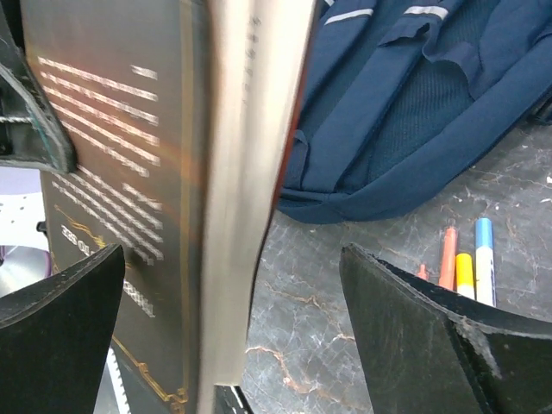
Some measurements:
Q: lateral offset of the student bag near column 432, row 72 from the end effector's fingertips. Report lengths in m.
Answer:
For the student bag near column 432, row 72: 0.189 m right.
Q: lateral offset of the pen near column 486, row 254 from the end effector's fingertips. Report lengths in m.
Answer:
For the pen near column 486, row 254: 0.220 m right.
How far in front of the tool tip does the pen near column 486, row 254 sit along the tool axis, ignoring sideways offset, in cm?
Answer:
9.2 cm or so.
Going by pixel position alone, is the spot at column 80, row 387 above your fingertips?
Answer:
No.
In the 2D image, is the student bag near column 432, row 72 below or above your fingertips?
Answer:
In the 2D image, the student bag near column 432, row 72 is above the fingertips.
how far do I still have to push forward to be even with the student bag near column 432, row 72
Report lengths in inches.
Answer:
Approximately 9.5 in.
